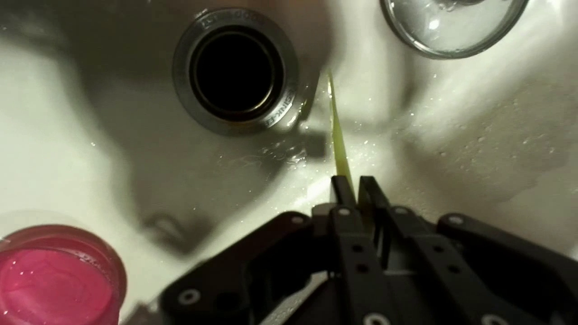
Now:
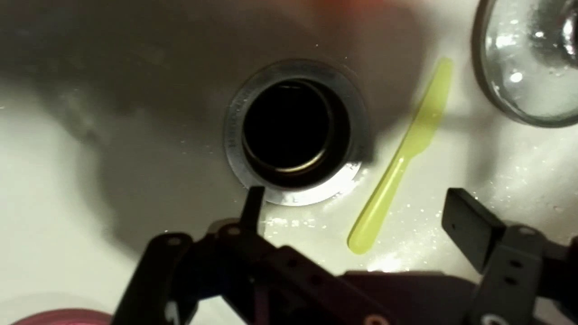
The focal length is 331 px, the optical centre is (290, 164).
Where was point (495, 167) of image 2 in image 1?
[412, 97]
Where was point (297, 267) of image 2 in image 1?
on the gripper
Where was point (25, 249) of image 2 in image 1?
[16, 169]
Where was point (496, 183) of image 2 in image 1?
[415, 111]
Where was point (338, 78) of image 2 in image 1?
[267, 23]
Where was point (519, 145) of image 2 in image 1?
[431, 77]
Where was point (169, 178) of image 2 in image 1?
[131, 110]
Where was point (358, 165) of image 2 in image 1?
[293, 98]
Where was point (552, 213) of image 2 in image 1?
[458, 130]
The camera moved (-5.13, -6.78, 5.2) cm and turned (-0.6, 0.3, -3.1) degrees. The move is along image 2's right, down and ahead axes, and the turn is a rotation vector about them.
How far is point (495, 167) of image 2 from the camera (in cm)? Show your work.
In image 1: (412, 97)
Lens distortion: small
Corrected for the turn = (412, 97) rotated by (0.6, -0.3, 3.1) degrees = (414, 100)
Parallax in x = 414 - 495 = -81 px
Pixels from centre = 414 - 290 = 124 px
Depth = (focal length · move right - pixels from centre · move ahead) / parallax = (331 · (-5.13) - 124 · 5.2) / (-81) = (-1698.03 - 644.8) / (-81) = -2342.83 / (-81) = 28.9 cm
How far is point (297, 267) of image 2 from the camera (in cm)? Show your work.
In image 1: it moves with the camera, so can't triangulate
Depth by eye ≈ 8.9 cm
